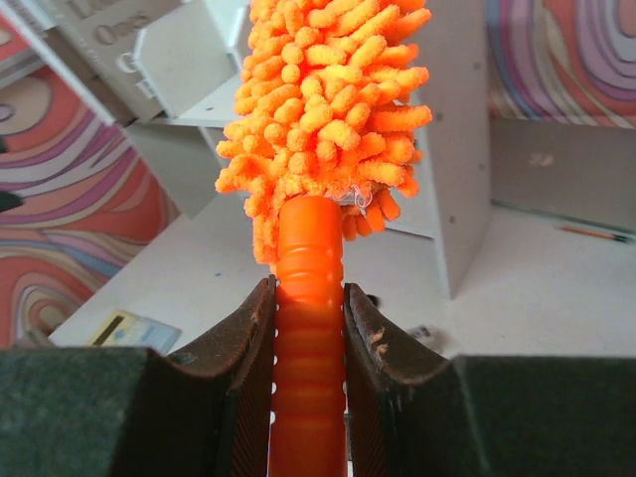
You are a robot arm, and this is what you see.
> distance from camera to the surface at (134, 83)? (Unit: cm)
53.4
> distance from camera to the surface at (87, 326)? (Unit: cm)
69.5
> distance from camera to the surface at (149, 251)? (Unit: cm)
80.0
> distance from camera to the surface at (433, 44)? (Unit: cm)
30.9
